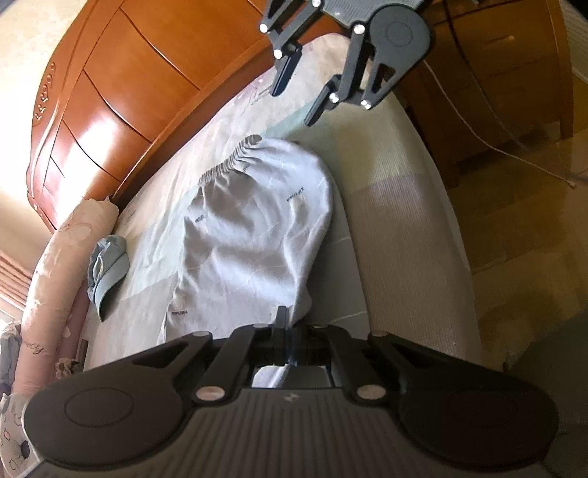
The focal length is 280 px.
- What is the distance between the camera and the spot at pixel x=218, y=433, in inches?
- 1.8 inches
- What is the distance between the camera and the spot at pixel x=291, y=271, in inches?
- 7.2 inches
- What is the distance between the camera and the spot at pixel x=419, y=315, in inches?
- 5.1 inches
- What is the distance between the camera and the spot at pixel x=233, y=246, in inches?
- 9.9 inches
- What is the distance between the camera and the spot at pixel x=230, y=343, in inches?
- 3.5 inches
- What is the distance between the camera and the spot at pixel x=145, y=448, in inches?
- 1.5 inches
